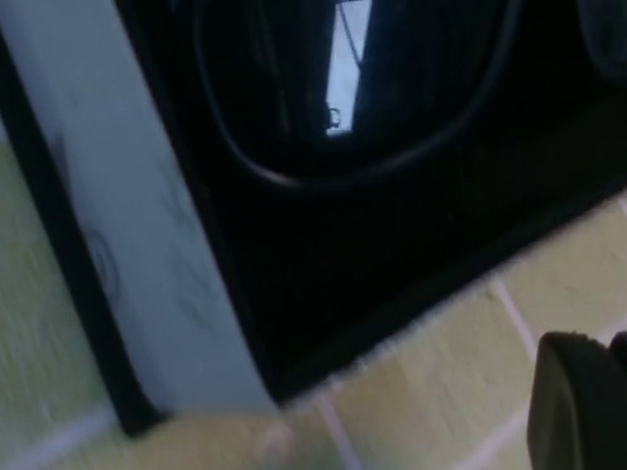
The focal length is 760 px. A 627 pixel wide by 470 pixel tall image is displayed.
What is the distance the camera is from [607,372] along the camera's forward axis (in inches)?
3.77

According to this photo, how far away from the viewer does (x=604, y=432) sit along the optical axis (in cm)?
8.1

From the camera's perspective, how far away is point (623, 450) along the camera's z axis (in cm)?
7.6

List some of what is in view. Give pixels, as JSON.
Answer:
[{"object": "glasses lens", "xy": [339, 58]}]

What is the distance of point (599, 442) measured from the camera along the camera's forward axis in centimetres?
7.9
